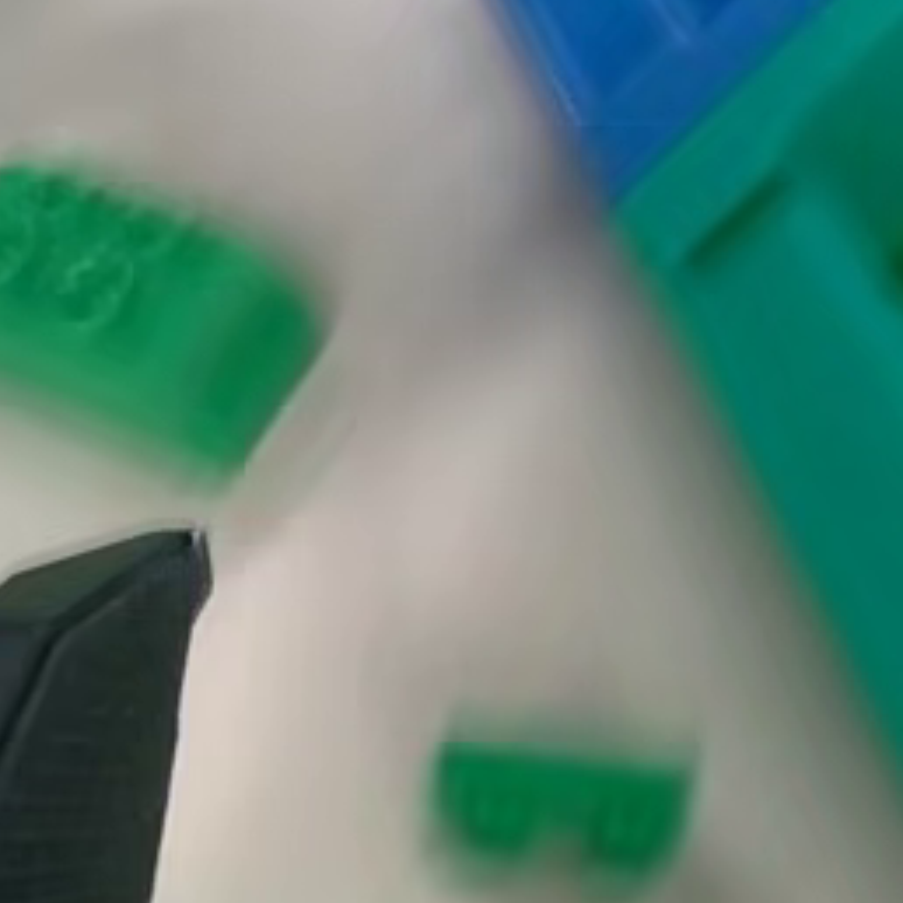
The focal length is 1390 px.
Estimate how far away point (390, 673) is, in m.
0.20
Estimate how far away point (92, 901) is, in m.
0.08
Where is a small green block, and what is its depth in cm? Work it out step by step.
Position in the image: (516, 796)
Edges: (436, 785), (685, 822)
Size in the image = √((685 - 436)² + (822 - 785)²) = 252 px
True size ≈ 3.2 cm
Depth = focal length · true size / size in the image = 1390 · 3.2 / 252 = 17.7 cm
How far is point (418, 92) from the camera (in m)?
0.28
